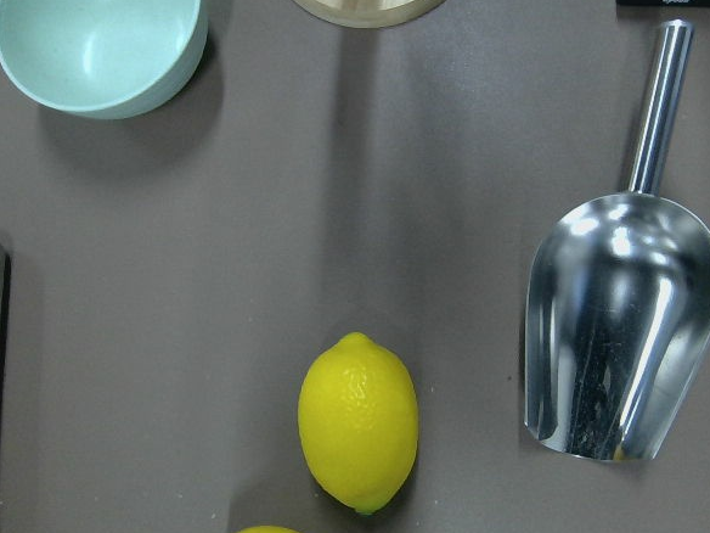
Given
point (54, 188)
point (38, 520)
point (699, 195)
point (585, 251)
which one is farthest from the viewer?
point (54, 188)

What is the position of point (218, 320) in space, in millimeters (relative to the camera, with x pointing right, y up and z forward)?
(-87, -35, 362)

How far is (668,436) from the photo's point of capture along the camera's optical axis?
314 mm

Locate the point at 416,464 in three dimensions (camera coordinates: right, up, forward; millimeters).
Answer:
(36, -117, 332)

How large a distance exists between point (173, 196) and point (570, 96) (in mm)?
265

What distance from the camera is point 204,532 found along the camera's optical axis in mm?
344

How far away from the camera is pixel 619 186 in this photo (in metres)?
0.34

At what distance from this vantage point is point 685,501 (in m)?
0.31

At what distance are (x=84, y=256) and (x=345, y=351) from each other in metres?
0.20

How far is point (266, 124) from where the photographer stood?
1.234 feet

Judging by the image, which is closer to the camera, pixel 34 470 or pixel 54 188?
pixel 34 470

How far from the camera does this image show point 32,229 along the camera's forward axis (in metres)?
0.39

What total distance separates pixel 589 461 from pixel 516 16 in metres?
0.28

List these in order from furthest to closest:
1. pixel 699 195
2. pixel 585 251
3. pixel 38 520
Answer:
pixel 38 520
pixel 699 195
pixel 585 251

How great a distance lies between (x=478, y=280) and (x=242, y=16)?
9.56 inches

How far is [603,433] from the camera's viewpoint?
0.30 m

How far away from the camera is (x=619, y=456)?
30.2cm

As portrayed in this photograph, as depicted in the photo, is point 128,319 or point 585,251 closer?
point 585,251

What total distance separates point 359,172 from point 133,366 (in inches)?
7.56

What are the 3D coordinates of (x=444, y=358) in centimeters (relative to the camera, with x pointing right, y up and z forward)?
(5.4, -5.5, 33.8)

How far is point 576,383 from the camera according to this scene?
0.31 metres

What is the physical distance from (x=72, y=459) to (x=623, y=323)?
1.127 feet

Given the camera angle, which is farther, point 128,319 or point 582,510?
point 128,319
